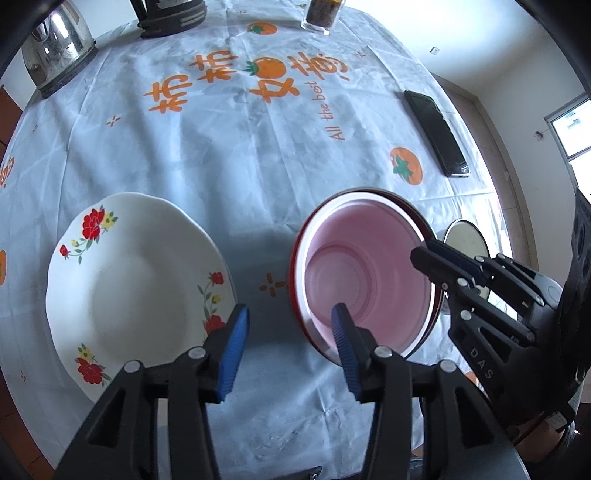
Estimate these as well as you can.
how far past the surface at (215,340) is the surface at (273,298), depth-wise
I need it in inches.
3.8 inches
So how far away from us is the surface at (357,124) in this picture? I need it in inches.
9.1 inches
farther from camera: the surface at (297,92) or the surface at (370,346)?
the surface at (297,92)
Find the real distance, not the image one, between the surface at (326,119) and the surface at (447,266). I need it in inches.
7.8 inches
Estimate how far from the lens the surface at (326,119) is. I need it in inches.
8.8 inches
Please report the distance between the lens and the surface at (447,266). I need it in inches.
4.9 inches
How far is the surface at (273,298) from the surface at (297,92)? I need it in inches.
9.3 inches
